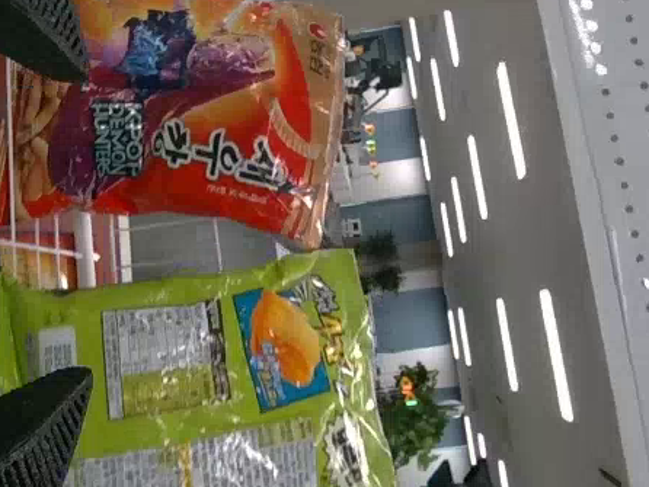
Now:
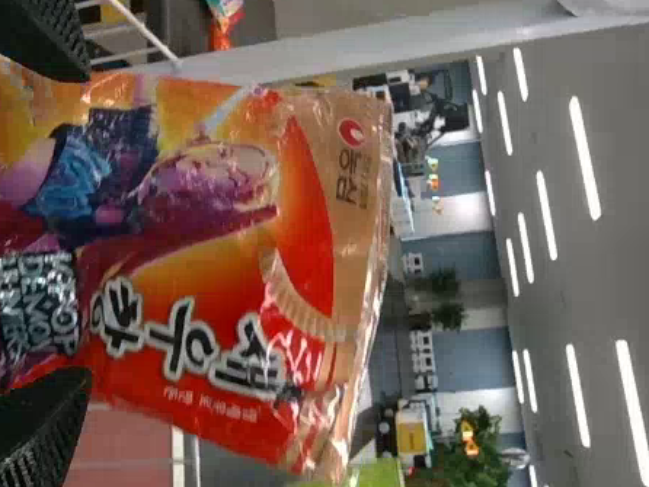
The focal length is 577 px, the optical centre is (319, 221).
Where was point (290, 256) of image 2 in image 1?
[283, 103]
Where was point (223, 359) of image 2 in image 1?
[245, 165]
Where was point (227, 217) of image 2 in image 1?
[244, 76]
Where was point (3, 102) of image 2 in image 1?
[89, 4]
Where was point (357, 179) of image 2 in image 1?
[322, 59]
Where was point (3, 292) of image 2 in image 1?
[99, 126]
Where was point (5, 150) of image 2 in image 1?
[96, 34]
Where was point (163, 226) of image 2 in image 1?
[204, 81]
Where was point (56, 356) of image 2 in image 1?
[124, 178]
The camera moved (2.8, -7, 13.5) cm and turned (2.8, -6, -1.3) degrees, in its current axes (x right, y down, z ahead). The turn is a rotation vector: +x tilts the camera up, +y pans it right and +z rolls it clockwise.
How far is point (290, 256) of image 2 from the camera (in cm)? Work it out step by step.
In image 1: (283, 103)
Lens distortion: small
Corrected for the turn = (283, 103) rotated by (-2.8, 6, 1.3) degrees = (346, 132)
Parallax in y = 132 - 256 = -124 px
Pixels from centre = 132 - 221 = -89 px
Depth = (focal length · move down - pixels from centre · move ahead) / parallax = (577 · (-7) - (-89) · 13.5) / (-124) = (-4039 - (-1201.5)) / (-124) = -2837.5 / (-124) = 22.9 cm
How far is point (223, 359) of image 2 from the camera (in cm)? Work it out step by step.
In image 1: (245, 165)
Lens distortion: small
Corrected for the turn = (245, 165) rotated by (-2.8, 6, 1.3) degrees = (307, 193)
Parallax in y = 193 - 359 = -166 px
Pixels from centre = 193 - 221 = -28 px
Depth = (focal length · move down - pixels from centre · move ahead) / parallax = (577 · (-7) - (-28) · 13.5) / (-166) = (-4039 - (-378)) / (-166) = -3661 / (-166) = 22.1 cm
